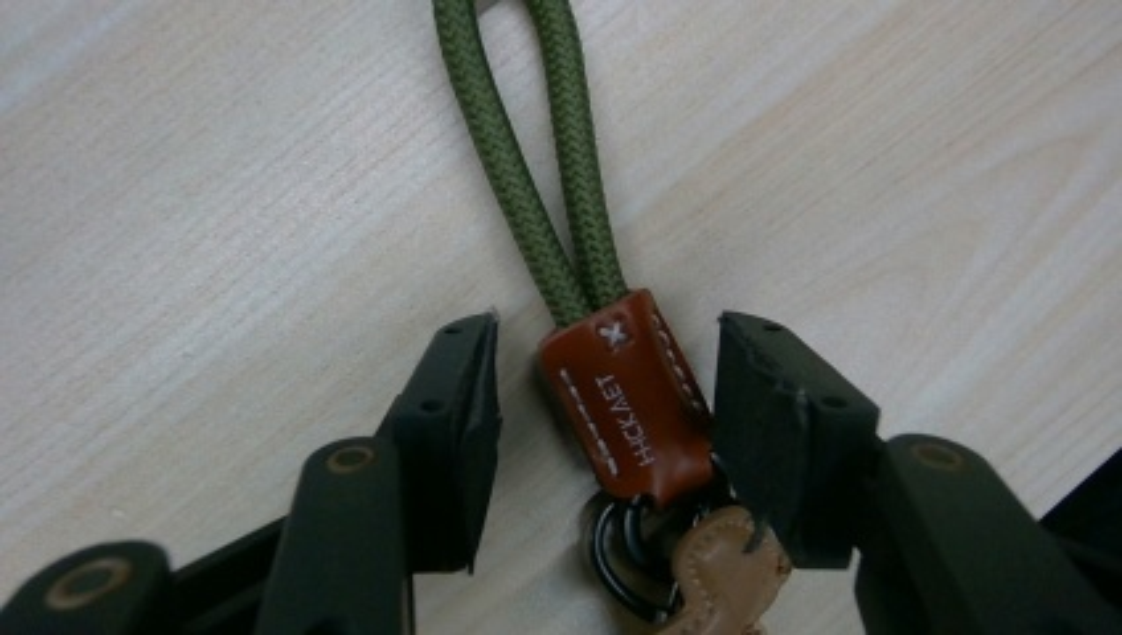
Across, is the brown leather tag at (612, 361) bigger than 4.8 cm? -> nope
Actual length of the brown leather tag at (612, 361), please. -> 3.4 cm
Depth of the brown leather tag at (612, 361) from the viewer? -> 10.0 cm
